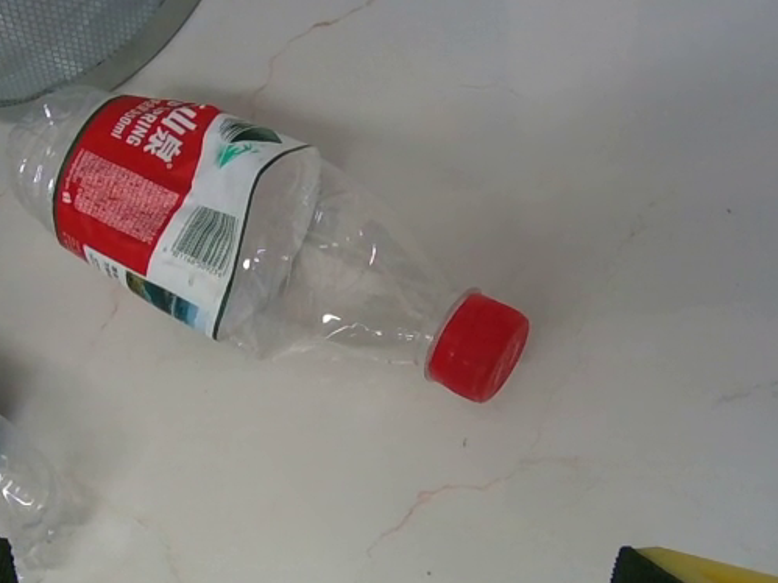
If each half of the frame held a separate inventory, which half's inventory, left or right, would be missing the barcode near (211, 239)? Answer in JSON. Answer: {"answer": "right"}
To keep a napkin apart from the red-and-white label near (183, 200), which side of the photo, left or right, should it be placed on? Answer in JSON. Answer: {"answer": "right"}
